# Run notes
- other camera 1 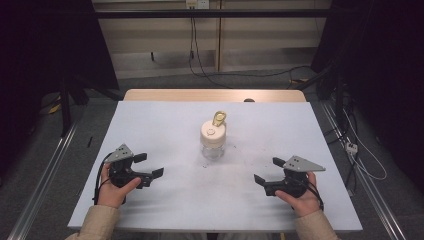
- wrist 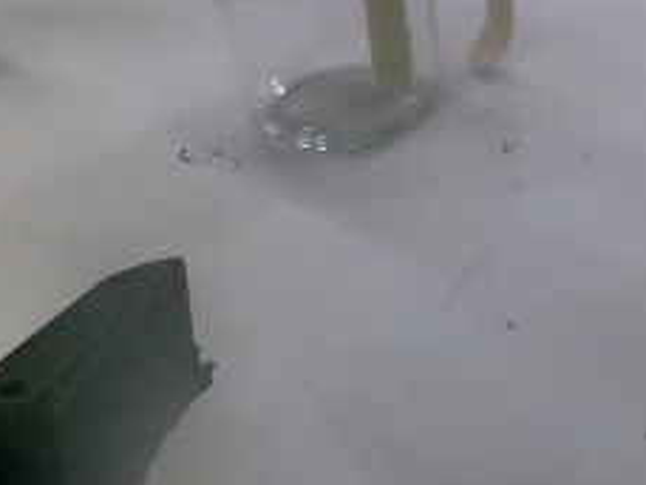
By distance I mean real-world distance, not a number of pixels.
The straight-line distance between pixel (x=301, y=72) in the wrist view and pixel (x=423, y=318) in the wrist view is 4.1 inches.
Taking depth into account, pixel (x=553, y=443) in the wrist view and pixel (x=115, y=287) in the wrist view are 4.2 inches apart.
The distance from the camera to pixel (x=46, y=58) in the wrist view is 14.3 inches.
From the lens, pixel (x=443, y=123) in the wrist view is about 9.8 inches away.
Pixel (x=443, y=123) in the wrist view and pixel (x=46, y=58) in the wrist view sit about 9.3 inches from each other.
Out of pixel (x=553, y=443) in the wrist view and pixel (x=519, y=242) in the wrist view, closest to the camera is pixel (x=553, y=443) in the wrist view.
